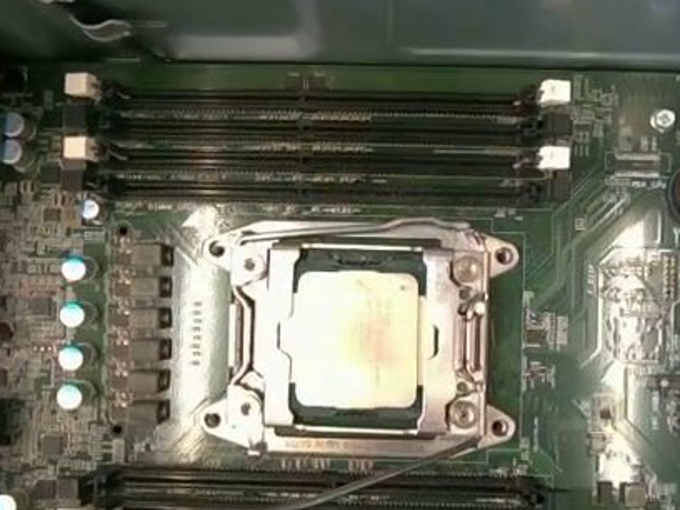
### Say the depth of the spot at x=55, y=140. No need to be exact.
228 mm

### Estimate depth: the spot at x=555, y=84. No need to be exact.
200 mm

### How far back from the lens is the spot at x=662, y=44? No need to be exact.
202 mm

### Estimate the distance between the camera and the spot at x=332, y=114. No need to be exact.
222 mm

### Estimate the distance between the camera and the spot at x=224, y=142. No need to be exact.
223 mm

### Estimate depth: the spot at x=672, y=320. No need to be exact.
211 mm

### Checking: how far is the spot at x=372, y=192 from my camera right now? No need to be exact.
216 mm

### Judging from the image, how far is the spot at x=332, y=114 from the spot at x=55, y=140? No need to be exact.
93 mm

